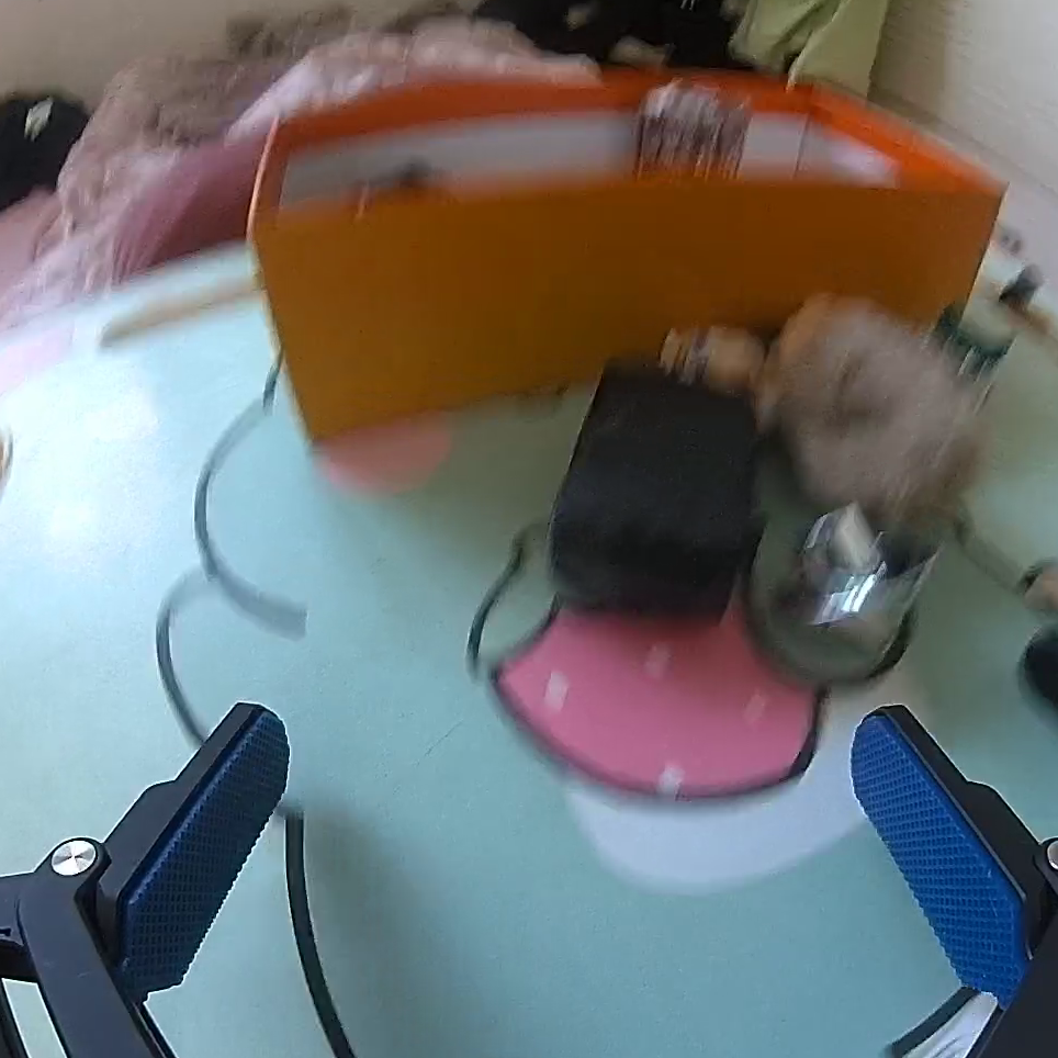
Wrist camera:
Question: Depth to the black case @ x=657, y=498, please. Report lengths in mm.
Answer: 145 millimetres

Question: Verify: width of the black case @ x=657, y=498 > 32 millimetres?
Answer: Yes

